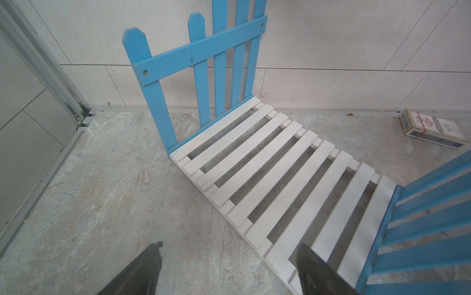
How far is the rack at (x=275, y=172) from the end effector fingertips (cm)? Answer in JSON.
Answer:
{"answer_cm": 17.3}
